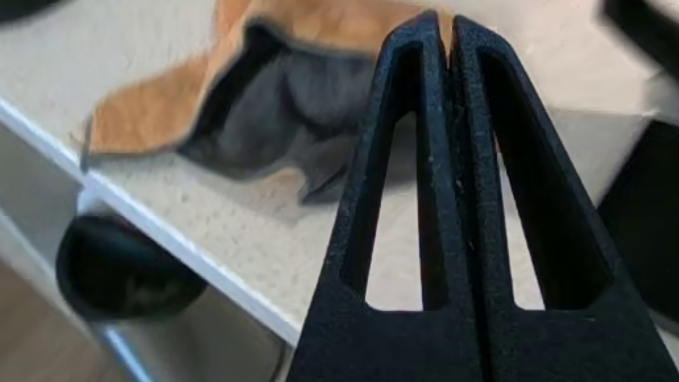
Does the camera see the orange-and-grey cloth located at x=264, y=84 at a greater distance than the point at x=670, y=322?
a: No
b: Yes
b
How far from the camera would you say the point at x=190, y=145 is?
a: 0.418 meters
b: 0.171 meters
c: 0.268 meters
a
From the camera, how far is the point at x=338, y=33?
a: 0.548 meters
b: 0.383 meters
b
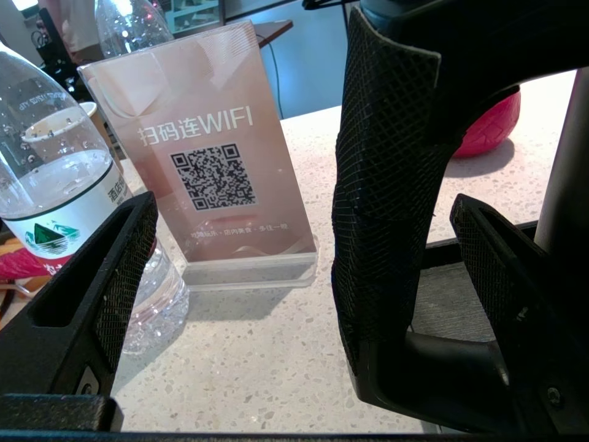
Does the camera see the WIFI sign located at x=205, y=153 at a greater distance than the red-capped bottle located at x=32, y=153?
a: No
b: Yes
b
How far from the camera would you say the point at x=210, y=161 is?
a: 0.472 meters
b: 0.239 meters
b
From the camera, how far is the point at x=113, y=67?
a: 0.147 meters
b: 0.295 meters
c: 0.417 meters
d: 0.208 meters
d
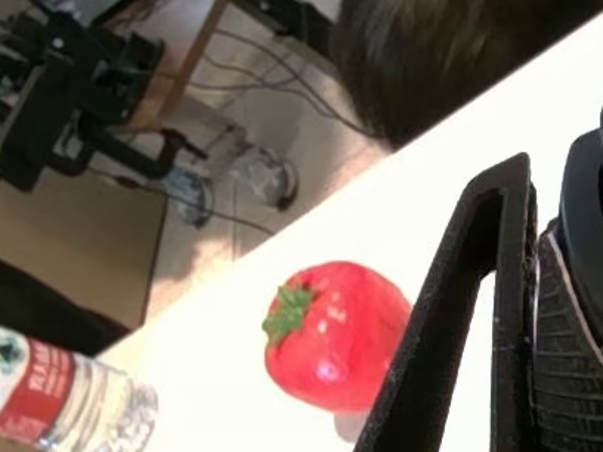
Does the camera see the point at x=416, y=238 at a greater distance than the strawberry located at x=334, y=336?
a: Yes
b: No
a
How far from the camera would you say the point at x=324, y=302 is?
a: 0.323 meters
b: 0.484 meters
b
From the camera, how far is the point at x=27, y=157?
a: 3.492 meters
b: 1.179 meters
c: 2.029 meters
b
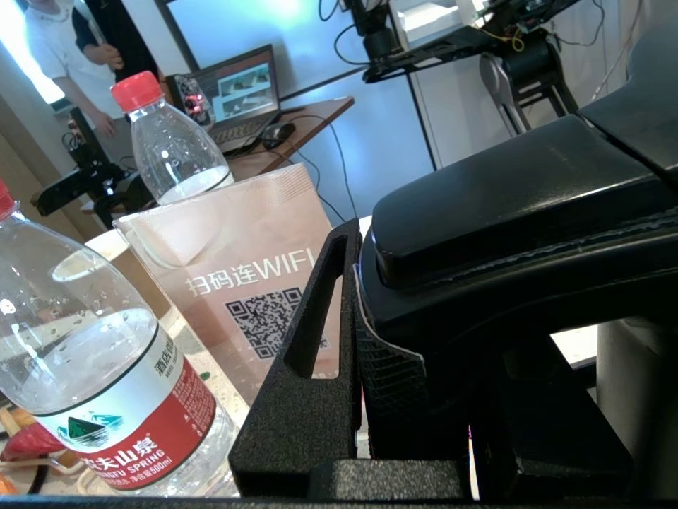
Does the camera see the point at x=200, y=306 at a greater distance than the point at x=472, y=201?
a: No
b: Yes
b
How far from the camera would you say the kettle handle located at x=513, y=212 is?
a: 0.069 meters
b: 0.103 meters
a
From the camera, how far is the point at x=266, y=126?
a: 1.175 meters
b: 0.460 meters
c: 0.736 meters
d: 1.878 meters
a
